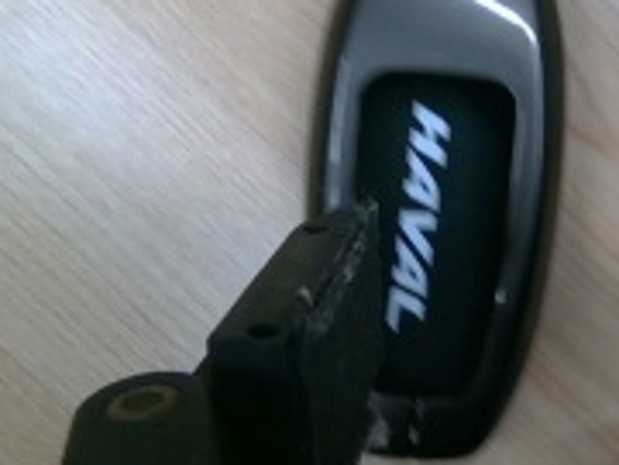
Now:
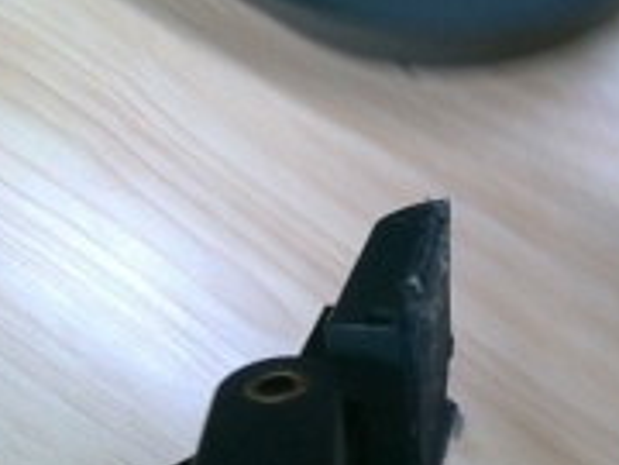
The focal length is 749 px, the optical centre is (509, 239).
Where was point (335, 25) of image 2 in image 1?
out of view
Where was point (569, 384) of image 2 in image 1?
out of view
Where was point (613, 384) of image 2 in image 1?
out of view
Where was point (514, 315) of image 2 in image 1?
out of view
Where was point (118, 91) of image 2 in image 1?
out of view
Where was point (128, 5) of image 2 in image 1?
out of view
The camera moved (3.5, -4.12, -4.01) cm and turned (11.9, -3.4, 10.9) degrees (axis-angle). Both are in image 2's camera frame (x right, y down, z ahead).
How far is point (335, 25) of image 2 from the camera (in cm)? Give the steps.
Match in image 1: out of view, so can't triangulate
Estimated depth ≈ 16.0 cm
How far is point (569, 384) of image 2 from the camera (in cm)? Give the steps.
Match in image 1: out of view, so can't triangulate
Estimated depth ≈ 17.7 cm
